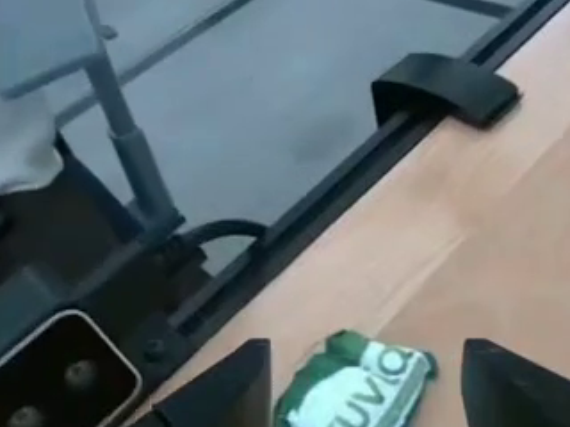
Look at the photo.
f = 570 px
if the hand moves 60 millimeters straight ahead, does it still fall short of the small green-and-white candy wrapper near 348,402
No.
